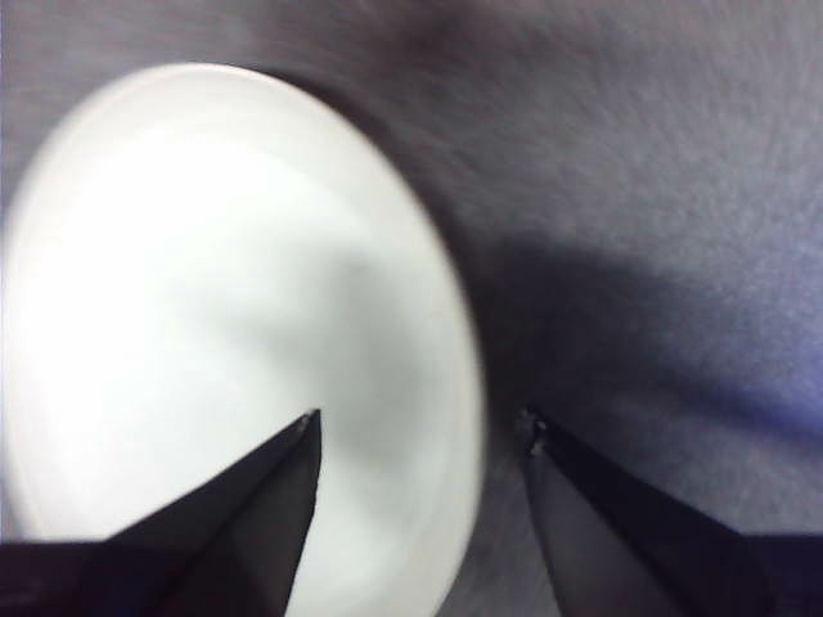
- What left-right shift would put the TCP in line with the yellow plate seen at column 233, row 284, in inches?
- 2.5 inches to the left
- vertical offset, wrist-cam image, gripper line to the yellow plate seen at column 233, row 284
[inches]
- 0.4 inches up
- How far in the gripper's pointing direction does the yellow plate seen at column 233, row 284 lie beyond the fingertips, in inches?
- Approximately 2.8 inches
